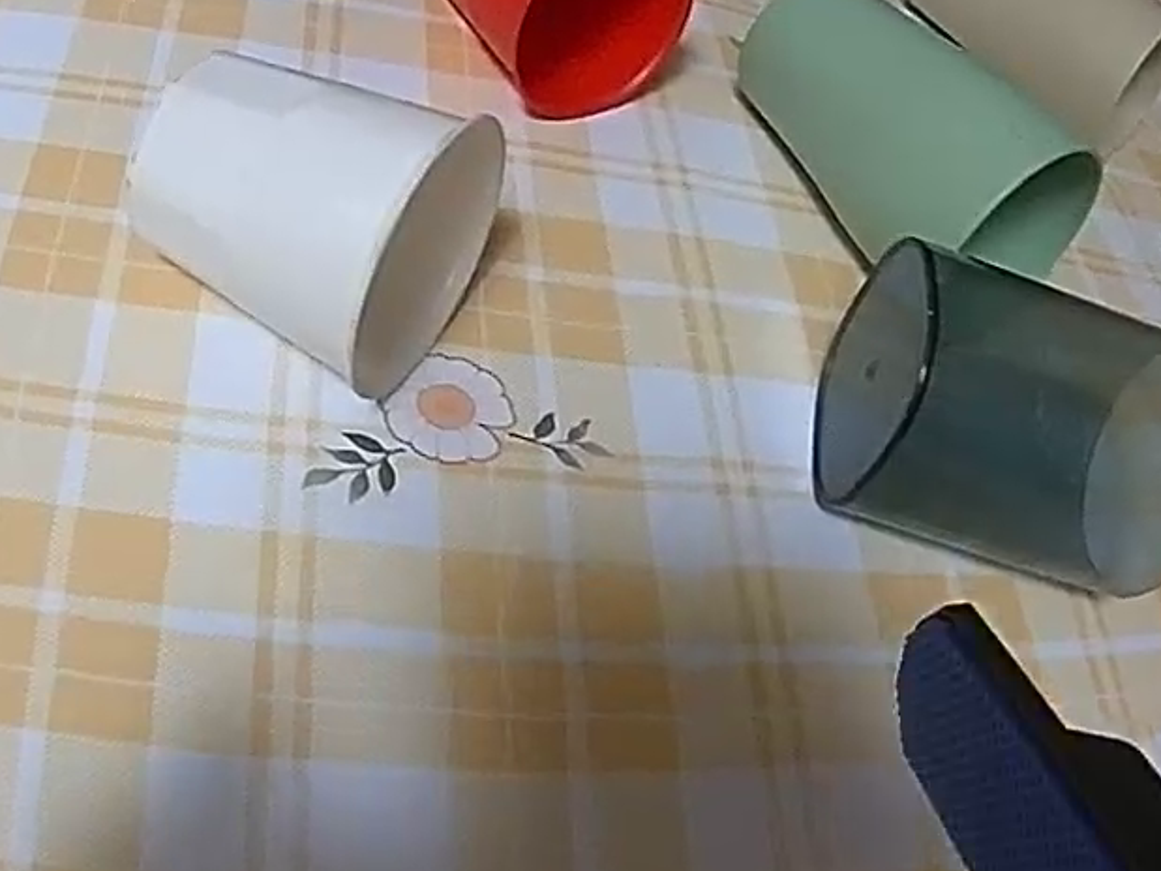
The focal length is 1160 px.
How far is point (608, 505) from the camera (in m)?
0.257
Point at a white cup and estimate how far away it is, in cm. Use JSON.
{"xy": [336, 214], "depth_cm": 22.2}
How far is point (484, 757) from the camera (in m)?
0.211
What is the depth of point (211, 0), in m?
0.343
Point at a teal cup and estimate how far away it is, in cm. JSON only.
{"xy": [899, 130], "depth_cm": 29.7}
